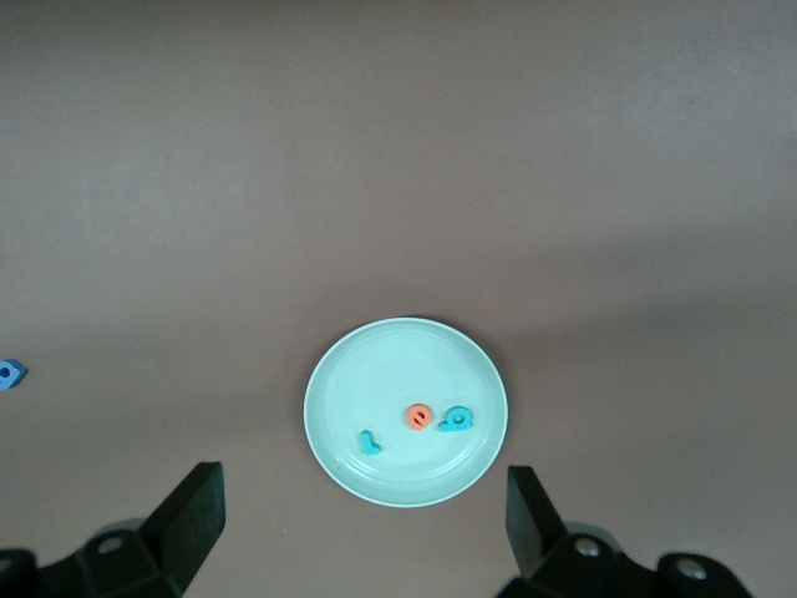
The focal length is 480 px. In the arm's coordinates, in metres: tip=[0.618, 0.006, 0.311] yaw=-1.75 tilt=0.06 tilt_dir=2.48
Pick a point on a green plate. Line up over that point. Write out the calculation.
Green plate: pixel (361, 373)
Spot straight below the gripper: (396, 308)
Error right in the image ≈ -0.035 m
Error up in the image ≈ -0.063 m
Image right, in the arm's axes = (cos(yaw), sin(yaw)) = (cos(-1.75), sin(-1.75)) = (-0.178, -0.984)
Image up, in the arm's axes = (-sin(yaw), cos(yaw)) = (0.984, -0.178)
Move = error right × image right + error up × image up = -0.035 × (-0.178, -0.984) + (-0.063) × (0.984, -0.178) = (-0.056, 0.046) m
Goal = tip + move = (0.618, 0.006) + (-0.056, 0.046) = (0.562, 0.052) m
Distance to move = √((-0.056)² + 0.046²) = 0.072 m
Lined up to begin with (within 0.02 m)? 0.072 ≥ 0.02, so no
